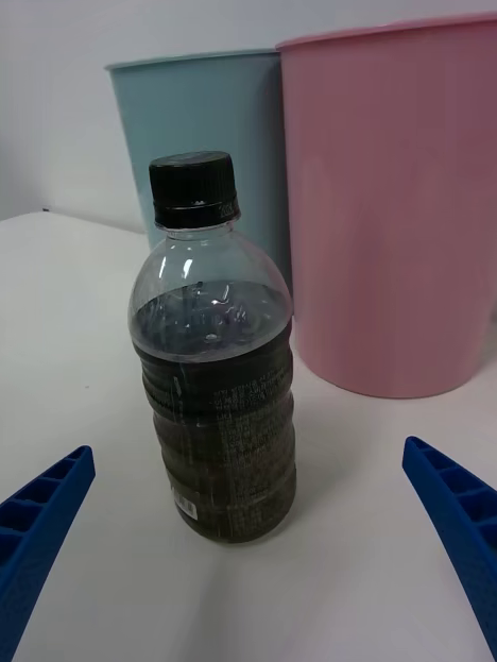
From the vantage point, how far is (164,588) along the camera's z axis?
20.0 centimetres

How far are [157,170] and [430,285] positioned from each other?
181 mm

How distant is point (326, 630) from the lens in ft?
0.587

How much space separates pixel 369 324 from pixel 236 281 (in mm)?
148

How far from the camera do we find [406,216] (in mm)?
232

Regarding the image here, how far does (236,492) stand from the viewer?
0.192 m

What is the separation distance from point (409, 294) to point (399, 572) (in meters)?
0.153

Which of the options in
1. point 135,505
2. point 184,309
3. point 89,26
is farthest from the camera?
point 89,26

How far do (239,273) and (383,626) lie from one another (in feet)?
0.538

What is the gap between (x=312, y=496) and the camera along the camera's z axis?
0.237 m

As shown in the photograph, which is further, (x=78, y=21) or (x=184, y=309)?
(x=78, y=21)

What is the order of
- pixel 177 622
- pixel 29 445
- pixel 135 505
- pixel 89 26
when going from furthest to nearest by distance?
pixel 89 26 → pixel 29 445 → pixel 135 505 → pixel 177 622

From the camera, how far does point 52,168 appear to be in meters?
0.761

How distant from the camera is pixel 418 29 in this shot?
0.598ft

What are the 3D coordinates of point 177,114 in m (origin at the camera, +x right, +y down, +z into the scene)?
(-0.050, -0.152, 0.292)

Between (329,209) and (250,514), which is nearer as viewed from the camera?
(250,514)

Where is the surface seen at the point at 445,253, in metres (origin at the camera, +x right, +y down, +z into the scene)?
(0.114, -0.045, 0.241)

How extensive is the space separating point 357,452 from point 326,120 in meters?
0.196

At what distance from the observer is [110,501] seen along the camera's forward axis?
0.805ft

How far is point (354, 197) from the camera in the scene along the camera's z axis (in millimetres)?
239

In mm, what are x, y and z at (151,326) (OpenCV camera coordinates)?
(-37, -2, 157)

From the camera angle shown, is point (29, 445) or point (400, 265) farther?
point (29, 445)

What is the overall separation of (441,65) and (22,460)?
0.329 meters
